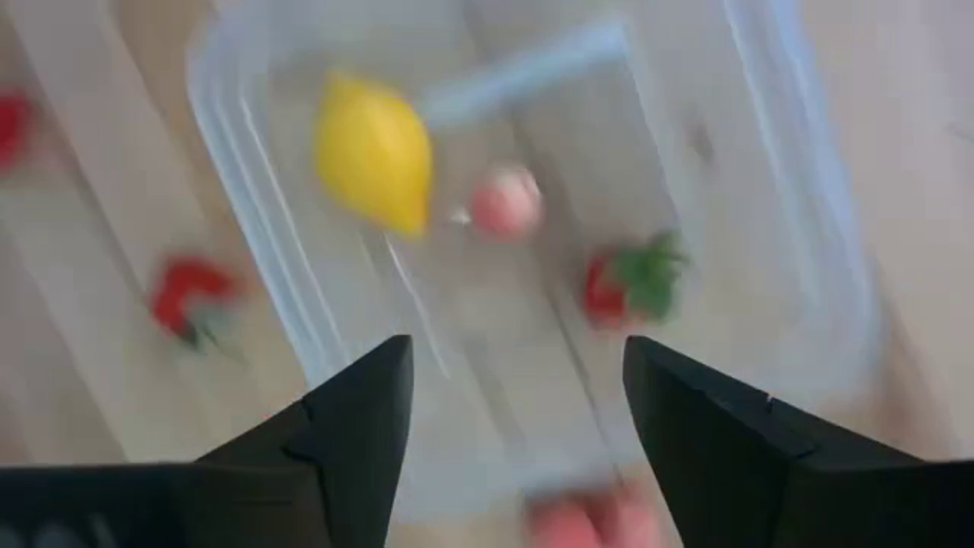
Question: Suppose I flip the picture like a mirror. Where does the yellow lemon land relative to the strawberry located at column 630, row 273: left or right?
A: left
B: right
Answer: B

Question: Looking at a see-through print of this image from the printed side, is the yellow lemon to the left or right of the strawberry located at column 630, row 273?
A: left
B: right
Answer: A

